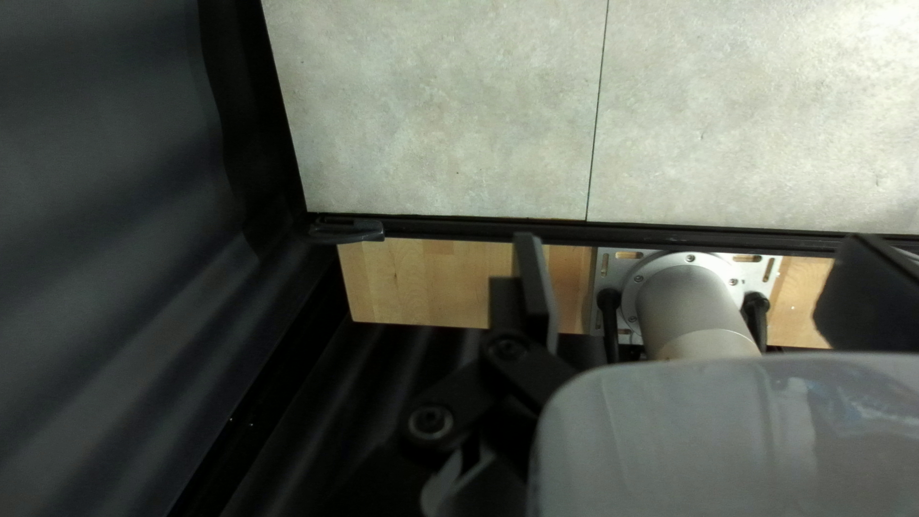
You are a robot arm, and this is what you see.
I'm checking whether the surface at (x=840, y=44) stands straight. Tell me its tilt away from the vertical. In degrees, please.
90
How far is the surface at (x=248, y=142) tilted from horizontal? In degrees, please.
87
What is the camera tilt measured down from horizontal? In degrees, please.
56
